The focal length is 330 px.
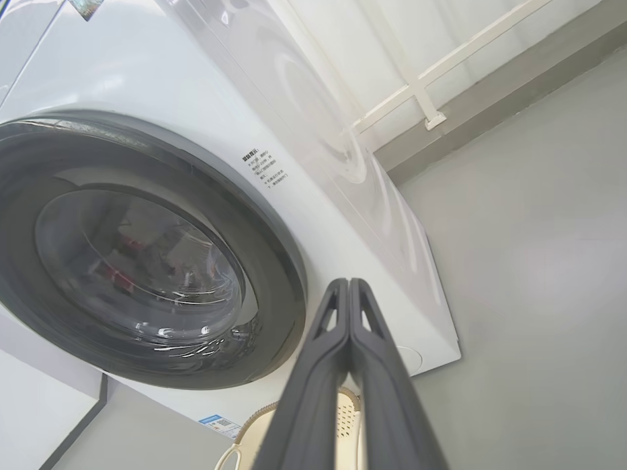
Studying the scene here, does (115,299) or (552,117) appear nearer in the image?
(115,299)

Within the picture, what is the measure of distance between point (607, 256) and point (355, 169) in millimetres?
434

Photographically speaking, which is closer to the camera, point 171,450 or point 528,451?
point 528,451

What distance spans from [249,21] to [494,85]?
85.0 cm

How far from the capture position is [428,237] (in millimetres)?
805

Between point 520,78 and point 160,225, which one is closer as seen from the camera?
point 160,225

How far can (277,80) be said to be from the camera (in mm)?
429

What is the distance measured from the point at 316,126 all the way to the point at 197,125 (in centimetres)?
18.1

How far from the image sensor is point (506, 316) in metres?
0.532

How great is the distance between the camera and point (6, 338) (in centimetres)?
146.0

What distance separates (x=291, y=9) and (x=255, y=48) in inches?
27.09

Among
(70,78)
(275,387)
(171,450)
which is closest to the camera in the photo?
(70,78)

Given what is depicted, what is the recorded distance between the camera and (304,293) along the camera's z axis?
0.417m

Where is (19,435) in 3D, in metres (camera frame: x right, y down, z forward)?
(-1.275, 0.869, 1.424)

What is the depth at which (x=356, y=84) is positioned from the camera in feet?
3.494

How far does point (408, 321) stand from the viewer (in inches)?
18.74

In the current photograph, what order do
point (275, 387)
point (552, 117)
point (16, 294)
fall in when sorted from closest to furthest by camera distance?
point (16, 294) → point (275, 387) → point (552, 117)

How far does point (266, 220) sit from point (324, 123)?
22.7 cm

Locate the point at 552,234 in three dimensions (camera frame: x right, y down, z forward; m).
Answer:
(0.452, 0.000, 0.580)

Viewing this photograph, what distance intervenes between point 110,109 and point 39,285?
1.074 ft

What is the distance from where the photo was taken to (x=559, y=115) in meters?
0.792

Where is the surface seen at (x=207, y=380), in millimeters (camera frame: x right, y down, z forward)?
(-176, 242, 551)

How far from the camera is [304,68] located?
1.909 feet
